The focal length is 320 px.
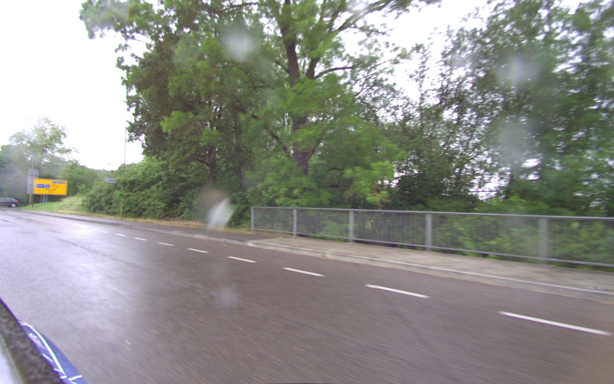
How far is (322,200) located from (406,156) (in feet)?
11.3

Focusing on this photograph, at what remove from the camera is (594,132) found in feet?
33.7

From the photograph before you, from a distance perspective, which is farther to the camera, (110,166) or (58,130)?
(58,130)

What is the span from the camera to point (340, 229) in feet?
37.1

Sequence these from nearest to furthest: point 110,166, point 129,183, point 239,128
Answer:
point 239,128
point 129,183
point 110,166

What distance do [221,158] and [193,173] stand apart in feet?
30.3

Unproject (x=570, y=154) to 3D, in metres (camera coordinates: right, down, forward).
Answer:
(9.25, -1.23, 11.01)

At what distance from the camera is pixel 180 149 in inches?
624

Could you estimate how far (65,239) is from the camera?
11476 millimetres

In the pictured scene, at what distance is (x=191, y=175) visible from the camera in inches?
1067

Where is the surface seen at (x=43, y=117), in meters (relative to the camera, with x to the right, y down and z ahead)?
(-45.72, -12.57, 56.31)

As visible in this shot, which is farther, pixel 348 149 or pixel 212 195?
pixel 212 195

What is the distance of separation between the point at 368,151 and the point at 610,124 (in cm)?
802

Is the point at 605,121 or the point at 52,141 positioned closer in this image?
the point at 605,121

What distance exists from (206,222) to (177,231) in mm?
3319

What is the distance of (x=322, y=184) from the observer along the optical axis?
12822 mm

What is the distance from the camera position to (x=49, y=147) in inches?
2211

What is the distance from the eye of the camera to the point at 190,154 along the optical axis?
563 inches

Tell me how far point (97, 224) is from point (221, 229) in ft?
32.5

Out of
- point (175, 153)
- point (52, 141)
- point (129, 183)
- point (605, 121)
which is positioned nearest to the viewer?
point (605, 121)

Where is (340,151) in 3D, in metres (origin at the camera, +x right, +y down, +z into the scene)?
(1.63, -1.61, 13.48)

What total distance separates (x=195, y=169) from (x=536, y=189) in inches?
752

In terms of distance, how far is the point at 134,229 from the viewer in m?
15.3
